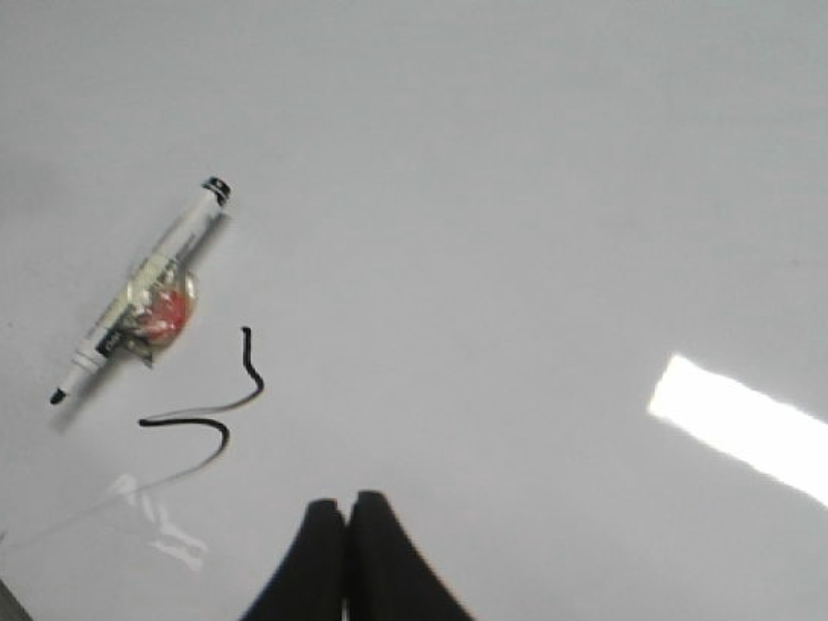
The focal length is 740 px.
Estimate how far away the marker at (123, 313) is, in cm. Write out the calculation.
Real size ≈ 13.6 cm
Edges: (59, 403), (221, 181)
Size in pixels = √((221 − 59)² + (403 − 181)²) = 275 px
Depth = focal length × real size / size in pixels = 740 × 13.6 / 275 = 36.6 cm
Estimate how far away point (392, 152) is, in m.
0.39
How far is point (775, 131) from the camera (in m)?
0.33
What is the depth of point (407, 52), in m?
0.41
